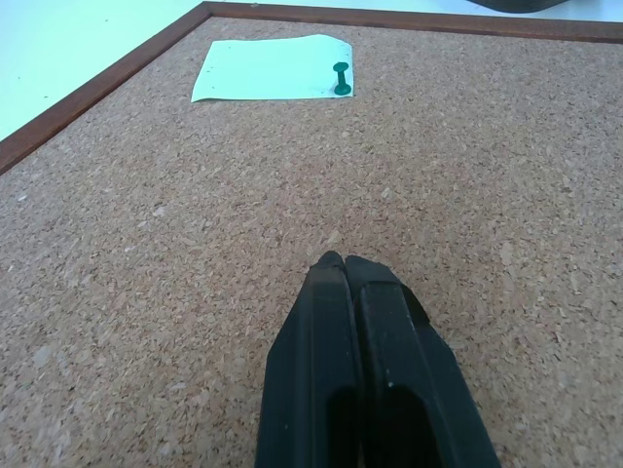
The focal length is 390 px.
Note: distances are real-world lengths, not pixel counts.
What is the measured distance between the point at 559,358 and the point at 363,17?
0.211 m

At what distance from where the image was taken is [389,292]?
7.7 centimetres

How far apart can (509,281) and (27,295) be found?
0.143 metres

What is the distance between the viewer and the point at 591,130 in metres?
0.143

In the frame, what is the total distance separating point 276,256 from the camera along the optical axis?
118 millimetres

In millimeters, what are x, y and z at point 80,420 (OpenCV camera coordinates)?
(-56, 44, 91)

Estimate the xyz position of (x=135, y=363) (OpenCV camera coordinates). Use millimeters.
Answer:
(-46, 33, 100)

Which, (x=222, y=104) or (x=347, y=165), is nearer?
(x=347, y=165)

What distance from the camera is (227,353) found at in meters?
0.099

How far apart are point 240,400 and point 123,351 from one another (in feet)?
0.119

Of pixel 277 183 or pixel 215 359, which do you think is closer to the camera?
pixel 215 359

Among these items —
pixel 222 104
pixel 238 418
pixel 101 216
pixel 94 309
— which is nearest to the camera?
pixel 238 418

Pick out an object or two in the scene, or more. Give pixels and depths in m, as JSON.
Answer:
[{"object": "green pushpin", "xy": [342, 79], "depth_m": 0.176}]

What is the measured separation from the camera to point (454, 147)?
0.471 ft

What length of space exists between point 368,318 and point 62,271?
105 millimetres

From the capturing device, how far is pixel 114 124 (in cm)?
17.7

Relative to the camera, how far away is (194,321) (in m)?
0.106

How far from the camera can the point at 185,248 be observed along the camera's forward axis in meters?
0.124
